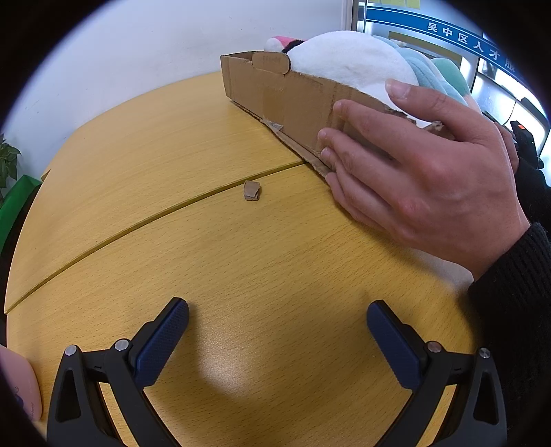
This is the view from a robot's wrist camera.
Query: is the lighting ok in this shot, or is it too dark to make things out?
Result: It's well lit and things are easy to make out, though the corners are dark from the lens.
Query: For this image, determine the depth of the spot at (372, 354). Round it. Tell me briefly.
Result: Approximately 10 cm.
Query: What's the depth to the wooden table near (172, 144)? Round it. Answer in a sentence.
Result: The camera is 22 cm from the wooden table near (172, 144).
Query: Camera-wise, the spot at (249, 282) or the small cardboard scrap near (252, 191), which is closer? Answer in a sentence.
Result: That would be the spot at (249, 282).
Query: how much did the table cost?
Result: can't tell from a photo
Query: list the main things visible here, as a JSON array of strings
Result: ["wooden table", "cardboard box", "plush toys", "human hand", "small brown scrap", "gripper fingers", "green plant", "blue sign with white Chinese text"]
